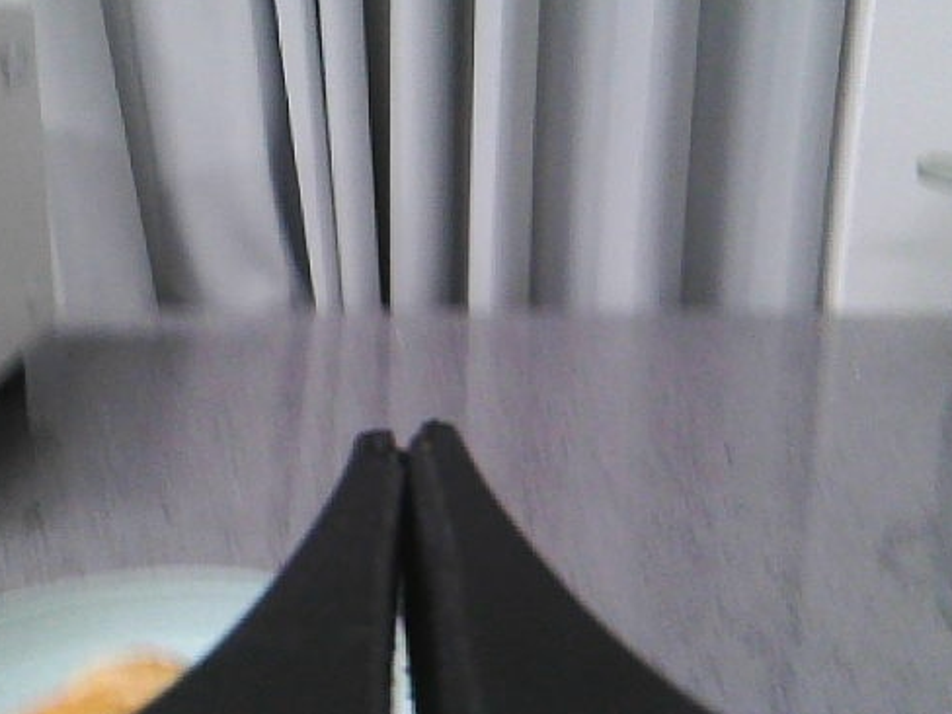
The lateral move that lines the hand up with the bread at x=119, y=687 is 81 mm left.
Measured from the camera, the bread at x=119, y=687 is 262 mm away.
The gripper's vertical error to the bread at x=119, y=687, expressed in its own frame, is 136 mm down.
